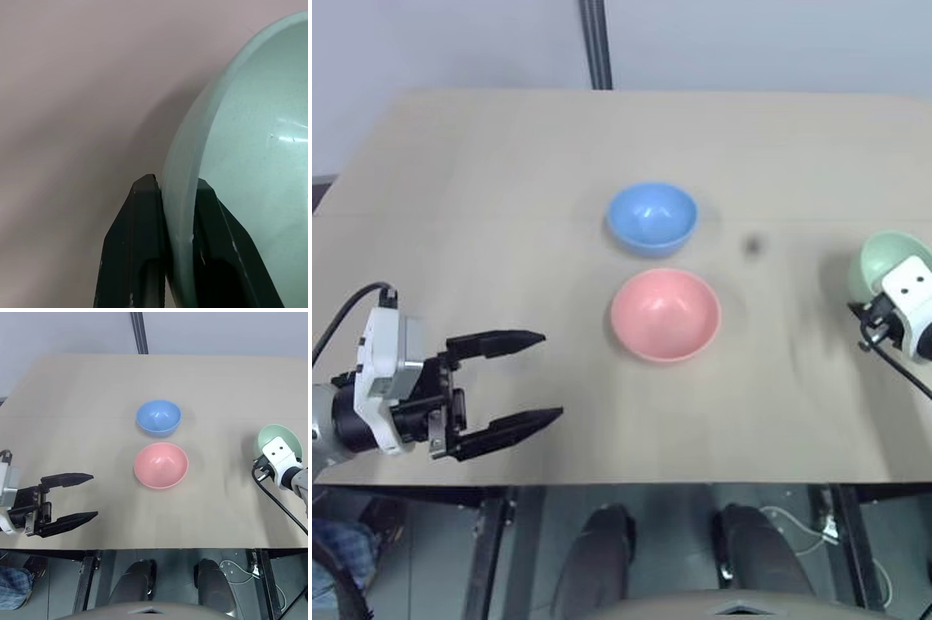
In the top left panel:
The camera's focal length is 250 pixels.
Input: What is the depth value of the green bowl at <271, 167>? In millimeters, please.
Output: About 131 millimeters
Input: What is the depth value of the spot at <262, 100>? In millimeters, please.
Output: About 123 millimeters
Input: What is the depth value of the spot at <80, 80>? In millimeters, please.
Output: About 133 millimeters
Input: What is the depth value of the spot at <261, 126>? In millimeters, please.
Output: About 127 millimeters
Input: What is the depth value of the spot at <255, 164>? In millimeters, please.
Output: About 127 millimeters
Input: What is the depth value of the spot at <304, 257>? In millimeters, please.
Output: About 136 millimeters
